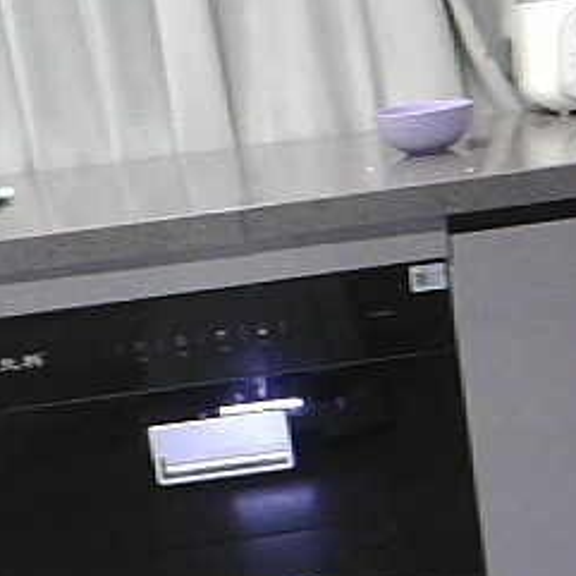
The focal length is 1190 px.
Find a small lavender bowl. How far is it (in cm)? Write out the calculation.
Pixel: (424, 127)
Edge pixels: (382, 131), (470, 123)
Size in pixels = √((470 - 382)² + (131 - 123)²) = 88 px
True size ≈ 11.4 cm
Distance = focal length × true size / size in pixels = 1190 × 11.4 / 88 = 154.2 cm
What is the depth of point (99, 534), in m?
1.453
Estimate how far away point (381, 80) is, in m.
1.940
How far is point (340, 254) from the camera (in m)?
1.360
